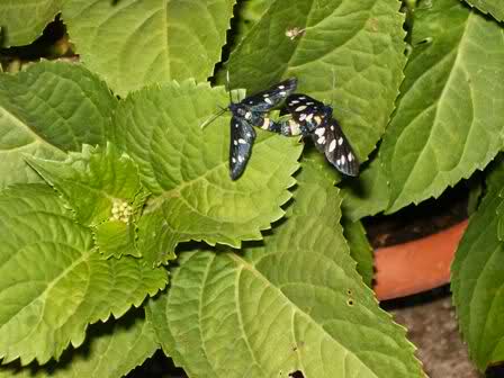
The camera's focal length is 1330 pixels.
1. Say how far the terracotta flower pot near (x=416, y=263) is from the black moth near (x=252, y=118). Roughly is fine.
They're about 13 cm apart.
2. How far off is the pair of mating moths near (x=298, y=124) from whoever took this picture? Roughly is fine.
Roughly 33 cm from the viewpoint.
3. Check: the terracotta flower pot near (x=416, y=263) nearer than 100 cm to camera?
Yes.
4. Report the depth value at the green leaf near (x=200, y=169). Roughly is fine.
34 cm.
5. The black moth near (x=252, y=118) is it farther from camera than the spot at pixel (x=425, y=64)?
No.
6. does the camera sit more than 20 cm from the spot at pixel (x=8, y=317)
Yes.
